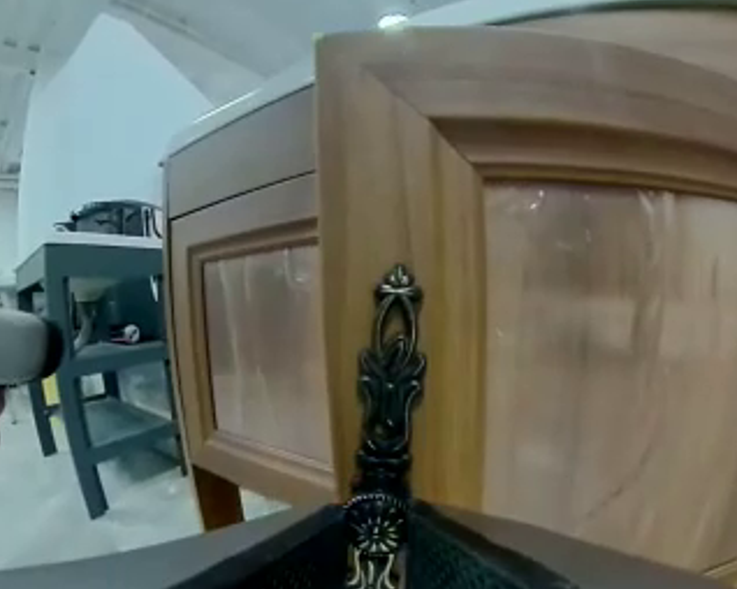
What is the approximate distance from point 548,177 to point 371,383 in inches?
4.08

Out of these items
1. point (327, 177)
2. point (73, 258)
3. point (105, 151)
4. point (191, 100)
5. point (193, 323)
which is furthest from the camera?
point (191, 100)

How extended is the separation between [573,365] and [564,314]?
0.87 inches

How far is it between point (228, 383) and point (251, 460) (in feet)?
0.264

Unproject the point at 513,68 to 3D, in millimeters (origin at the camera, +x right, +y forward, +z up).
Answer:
(52, 113, 84)

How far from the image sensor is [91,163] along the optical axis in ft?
8.705

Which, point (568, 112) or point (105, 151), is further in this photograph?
point (105, 151)

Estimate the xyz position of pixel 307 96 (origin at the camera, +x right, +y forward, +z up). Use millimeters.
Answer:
(-48, 257, 156)

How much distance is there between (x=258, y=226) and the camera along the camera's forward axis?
29.0cm

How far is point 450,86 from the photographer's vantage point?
114 millimetres

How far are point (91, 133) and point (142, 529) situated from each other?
3.465 metres

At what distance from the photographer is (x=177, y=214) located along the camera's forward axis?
1.165 ft

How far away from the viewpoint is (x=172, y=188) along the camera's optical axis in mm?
358

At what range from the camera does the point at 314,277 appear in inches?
10.53

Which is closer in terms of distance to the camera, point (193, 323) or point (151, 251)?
point (193, 323)

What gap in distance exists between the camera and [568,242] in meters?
0.126

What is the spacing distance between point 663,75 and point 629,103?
26 mm

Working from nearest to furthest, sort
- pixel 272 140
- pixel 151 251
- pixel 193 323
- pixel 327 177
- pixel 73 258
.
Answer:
1. pixel 327 177
2. pixel 272 140
3. pixel 193 323
4. pixel 73 258
5. pixel 151 251

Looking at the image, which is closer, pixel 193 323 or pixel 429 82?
pixel 429 82

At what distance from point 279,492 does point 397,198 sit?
0.990ft

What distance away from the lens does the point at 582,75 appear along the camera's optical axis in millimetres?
111

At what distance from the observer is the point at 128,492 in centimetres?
84.2

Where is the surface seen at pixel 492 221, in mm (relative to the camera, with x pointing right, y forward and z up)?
(48, 132, 29)
